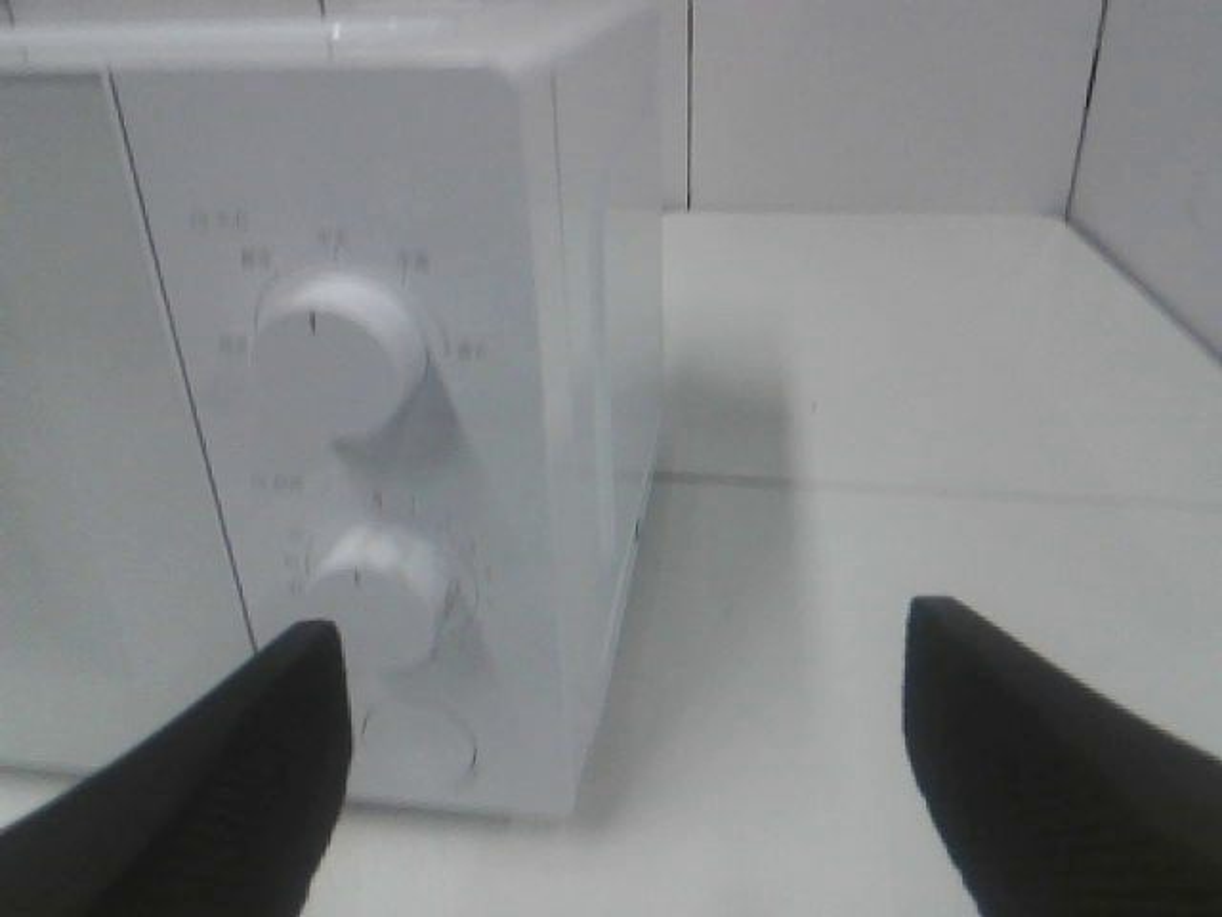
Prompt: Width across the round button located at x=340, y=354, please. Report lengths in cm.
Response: About 3.8 cm

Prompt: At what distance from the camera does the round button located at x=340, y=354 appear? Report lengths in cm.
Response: About 21.4 cm

